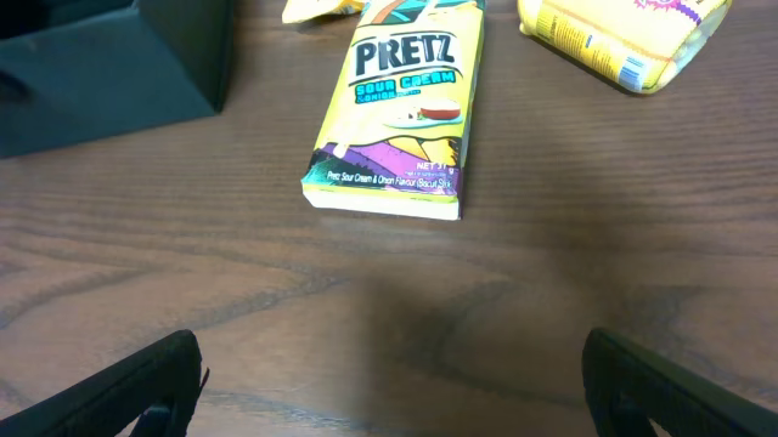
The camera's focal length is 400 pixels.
**To crop this photo so the yellow packet at 636,38 stays in but the yellow pack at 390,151 is cut off, which side should I trim from, left or right?
(a) right
(b) left**
b

**If a detector's box for the yellow pack landed squarely on the yellow packet at 636,38, is the box displaced to the right or left of where it belongs?
(a) right
(b) left**
a

